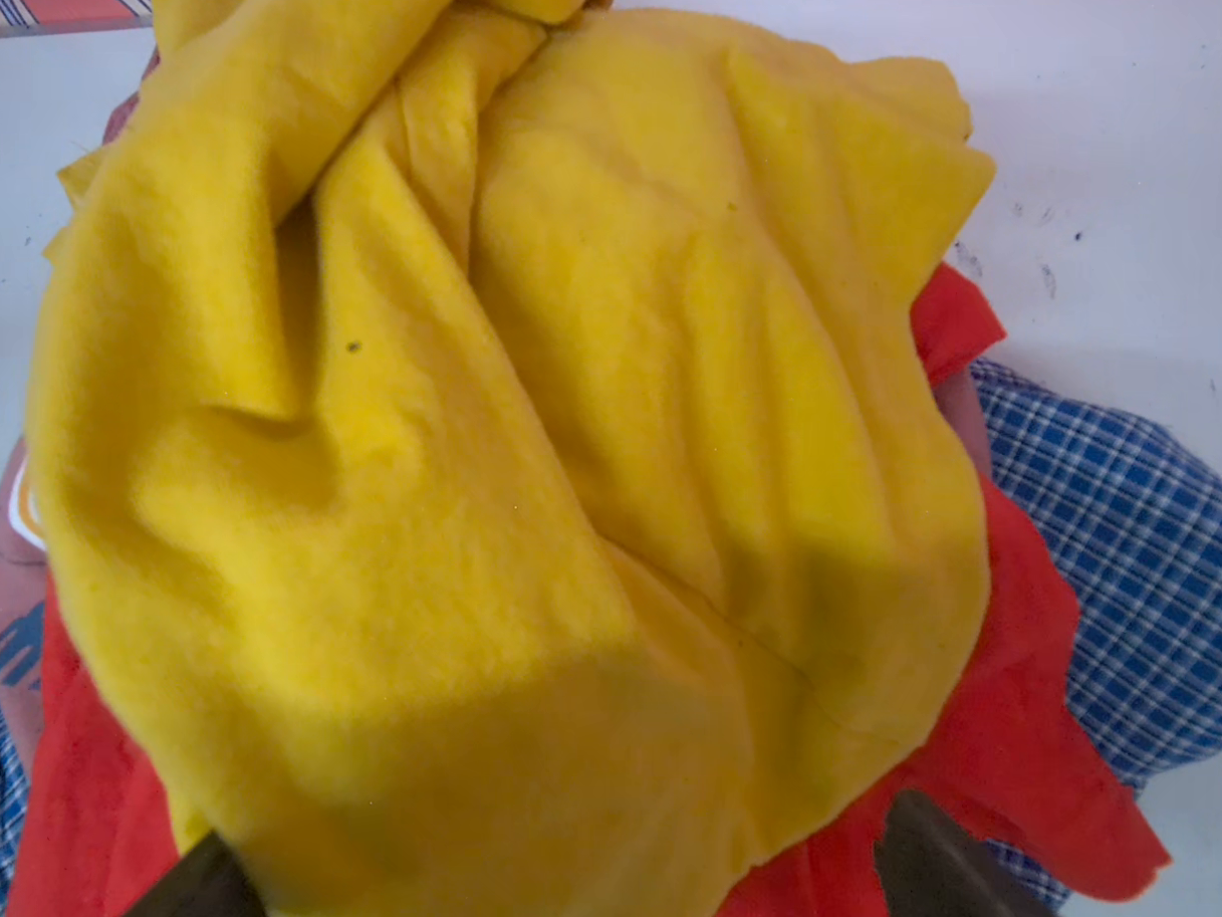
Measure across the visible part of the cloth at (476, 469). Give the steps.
Actual size ≈ 15.7 cm
Opposite edges: (29, 466), (975, 473)
Size in pixels = √((975 - 29)² + (473 - 466)²) = 946 px
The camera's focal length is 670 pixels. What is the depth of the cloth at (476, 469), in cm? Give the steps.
Distance = focal length × actual size / size in pixels = 670 × 15.7 / 946 = 11.1 cm
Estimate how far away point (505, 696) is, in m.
0.085
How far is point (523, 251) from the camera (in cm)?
11.4
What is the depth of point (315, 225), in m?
0.104
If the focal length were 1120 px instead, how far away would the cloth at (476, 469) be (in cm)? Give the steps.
Distance = focal length × actual size / size in pixels = 1120 × 15.7 / 946 = 18.6 cm
